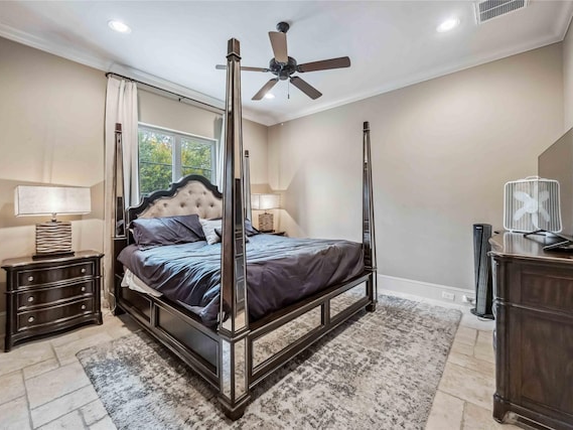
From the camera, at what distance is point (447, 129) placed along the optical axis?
344 cm

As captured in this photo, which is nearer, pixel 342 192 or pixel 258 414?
pixel 258 414

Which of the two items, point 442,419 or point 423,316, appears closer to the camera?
point 442,419

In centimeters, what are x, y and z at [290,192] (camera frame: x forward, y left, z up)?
(518, -8, 43)

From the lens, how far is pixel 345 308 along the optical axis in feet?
9.07

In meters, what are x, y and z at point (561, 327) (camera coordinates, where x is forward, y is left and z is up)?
(1.38, -1.40, -0.58)

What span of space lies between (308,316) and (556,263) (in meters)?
1.67

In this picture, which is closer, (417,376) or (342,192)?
(417,376)

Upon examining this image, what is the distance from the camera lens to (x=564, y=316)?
137 centimetres

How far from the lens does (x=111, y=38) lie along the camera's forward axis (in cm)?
278

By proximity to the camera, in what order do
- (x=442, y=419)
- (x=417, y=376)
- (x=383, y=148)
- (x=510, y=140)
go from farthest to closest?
1. (x=383, y=148)
2. (x=510, y=140)
3. (x=417, y=376)
4. (x=442, y=419)

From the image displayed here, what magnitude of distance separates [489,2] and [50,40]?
4247 mm

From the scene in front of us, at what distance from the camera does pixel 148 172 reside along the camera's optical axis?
375 centimetres

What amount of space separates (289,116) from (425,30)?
108 inches

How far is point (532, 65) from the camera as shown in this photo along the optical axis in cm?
291

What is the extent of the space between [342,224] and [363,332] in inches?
82.7

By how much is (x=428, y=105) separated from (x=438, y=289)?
2.44m

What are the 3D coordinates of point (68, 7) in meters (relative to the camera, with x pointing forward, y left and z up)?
(2.33, 1.92, 1.83)

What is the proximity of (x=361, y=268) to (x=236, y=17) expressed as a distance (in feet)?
9.34

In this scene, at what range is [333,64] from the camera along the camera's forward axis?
2.47 metres

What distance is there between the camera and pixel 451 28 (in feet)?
8.82

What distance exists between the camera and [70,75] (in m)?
2.98

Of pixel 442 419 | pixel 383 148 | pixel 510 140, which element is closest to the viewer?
pixel 442 419
